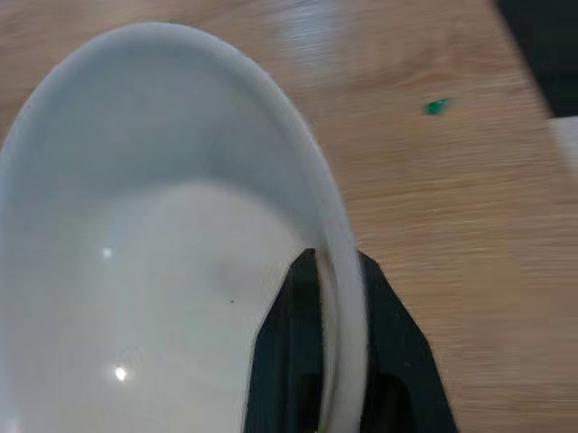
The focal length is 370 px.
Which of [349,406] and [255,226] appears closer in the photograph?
[349,406]

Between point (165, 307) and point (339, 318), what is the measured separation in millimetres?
76

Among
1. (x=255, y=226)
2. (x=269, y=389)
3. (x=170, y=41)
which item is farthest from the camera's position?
(x=255, y=226)

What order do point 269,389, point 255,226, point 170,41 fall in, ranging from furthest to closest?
point 255,226, point 170,41, point 269,389

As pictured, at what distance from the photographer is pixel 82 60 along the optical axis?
103 millimetres

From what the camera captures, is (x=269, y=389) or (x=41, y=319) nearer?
(x=269, y=389)

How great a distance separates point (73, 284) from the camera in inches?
5.33

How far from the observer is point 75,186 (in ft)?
0.423

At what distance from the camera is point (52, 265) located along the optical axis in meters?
0.134

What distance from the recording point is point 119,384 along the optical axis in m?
0.127

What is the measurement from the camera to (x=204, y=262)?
122 mm

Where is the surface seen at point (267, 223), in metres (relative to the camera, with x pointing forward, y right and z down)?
(0.115, -0.006, 0.004)

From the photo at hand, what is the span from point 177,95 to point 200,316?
7.0cm

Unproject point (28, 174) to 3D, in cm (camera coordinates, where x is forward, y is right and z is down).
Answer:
(12.4, -8.7, -1.2)

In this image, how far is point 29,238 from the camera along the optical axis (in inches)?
5.17

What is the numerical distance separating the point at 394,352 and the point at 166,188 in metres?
0.092

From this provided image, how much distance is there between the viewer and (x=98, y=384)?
128 mm

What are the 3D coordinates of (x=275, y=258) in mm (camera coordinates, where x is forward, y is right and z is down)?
(114, -4, 14)

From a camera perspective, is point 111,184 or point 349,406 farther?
point 111,184

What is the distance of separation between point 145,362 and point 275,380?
0.270 feet

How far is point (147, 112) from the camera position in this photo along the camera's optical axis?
111 mm

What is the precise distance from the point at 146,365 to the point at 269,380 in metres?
0.081

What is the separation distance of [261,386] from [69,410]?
9.9 centimetres
